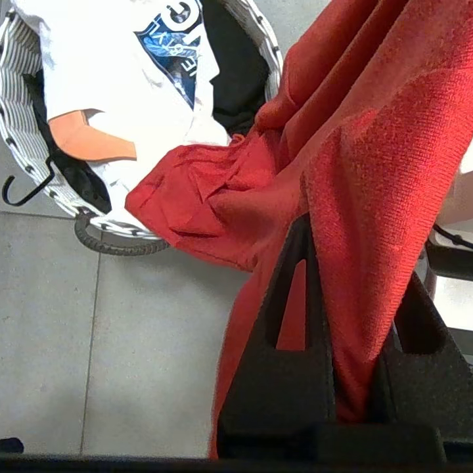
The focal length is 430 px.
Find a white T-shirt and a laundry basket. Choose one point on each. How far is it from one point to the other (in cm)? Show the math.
White T-shirt: pixel (131, 69), depth ≈ 55.1 cm
Laundry basket: pixel (17, 54), depth ≈ 55.0 cm
Difference in the image plane ≈ 15.1 cm
Depth difference = 55.1 - 55.0 = 0.1 cm
Distance = sqrt(difference in the image plane^2 + depth difference^2) = sqrt(15.1^2 + 0.1^2) = 15.1 cm
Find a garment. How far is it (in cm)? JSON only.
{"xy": [238, 83], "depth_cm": 59.5}
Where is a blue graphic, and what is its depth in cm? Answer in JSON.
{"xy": [169, 41], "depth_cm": 54.7}
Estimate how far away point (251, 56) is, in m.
0.598
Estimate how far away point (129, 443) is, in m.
0.860
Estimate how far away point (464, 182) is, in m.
0.397
